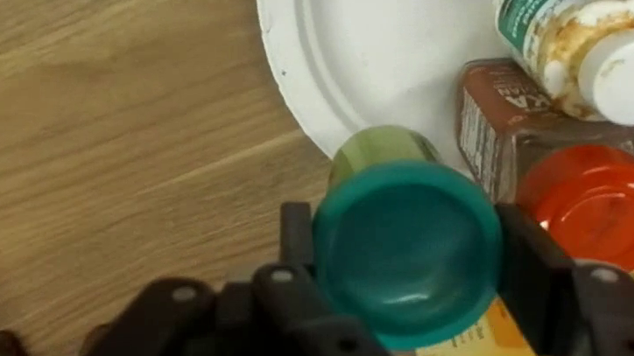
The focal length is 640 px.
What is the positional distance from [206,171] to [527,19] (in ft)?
0.534

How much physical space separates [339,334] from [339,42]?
198 mm

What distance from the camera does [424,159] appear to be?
0.563 ft

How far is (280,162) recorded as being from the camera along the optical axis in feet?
1.022

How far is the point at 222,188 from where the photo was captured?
318mm

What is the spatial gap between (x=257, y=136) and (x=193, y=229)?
0.209 ft

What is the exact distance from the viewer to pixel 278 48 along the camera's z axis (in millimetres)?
264

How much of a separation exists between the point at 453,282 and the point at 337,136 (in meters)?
0.131

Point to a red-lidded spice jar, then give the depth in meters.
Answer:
[578,185], 0.195 meters

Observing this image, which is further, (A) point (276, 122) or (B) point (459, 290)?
(A) point (276, 122)

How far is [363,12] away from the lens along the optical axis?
275 millimetres

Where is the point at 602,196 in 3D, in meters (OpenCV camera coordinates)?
(0.084, 0.005, 0.194)

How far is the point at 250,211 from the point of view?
1.069 feet

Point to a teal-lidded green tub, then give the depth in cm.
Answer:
(412, 290), 17.1 cm

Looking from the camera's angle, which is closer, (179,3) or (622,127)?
(622,127)

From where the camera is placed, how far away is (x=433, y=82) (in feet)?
0.958

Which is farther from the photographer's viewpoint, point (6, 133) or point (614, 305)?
point (6, 133)

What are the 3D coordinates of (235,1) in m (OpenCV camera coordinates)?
(-0.035, -0.076, 0.272)

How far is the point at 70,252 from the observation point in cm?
33.6
